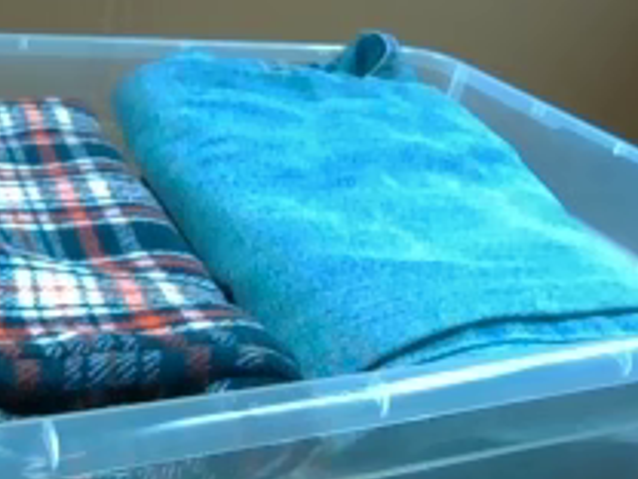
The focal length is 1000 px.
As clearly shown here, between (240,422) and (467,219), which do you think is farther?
(467,219)

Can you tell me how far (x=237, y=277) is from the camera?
0.33m

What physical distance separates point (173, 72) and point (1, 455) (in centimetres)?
26.6

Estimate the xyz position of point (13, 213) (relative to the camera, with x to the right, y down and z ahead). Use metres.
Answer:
(-0.095, -0.008, 0.300)

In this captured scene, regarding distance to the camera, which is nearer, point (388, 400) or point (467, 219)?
point (388, 400)

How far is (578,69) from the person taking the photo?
84.9cm

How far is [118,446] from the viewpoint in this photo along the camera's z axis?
0.19 meters

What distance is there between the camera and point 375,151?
40.6 centimetres

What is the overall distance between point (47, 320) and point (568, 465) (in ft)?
0.55

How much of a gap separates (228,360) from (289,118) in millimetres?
180

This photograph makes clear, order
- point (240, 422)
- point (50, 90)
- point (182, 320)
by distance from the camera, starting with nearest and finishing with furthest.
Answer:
1. point (240, 422)
2. point (182, 320)
3. point (50, 90)

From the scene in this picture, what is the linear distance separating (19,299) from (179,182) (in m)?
0.13

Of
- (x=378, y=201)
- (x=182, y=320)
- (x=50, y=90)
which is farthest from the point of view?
(x=50, y=90)

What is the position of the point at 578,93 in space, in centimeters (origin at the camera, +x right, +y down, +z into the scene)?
(20.4, -11.7, 86.3)

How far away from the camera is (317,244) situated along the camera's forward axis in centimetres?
33.3

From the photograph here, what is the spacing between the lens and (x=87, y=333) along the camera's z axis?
23.7 centimetres

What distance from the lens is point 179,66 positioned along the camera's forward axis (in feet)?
1.40

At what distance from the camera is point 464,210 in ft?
1.27

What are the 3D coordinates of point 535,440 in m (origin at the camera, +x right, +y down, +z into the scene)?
(0.058, 0.056, 0.288)

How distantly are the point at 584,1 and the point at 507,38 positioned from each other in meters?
0.07

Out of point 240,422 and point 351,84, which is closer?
point 240,422

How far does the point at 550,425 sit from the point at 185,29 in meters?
0.44

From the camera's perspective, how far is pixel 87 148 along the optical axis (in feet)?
1.18
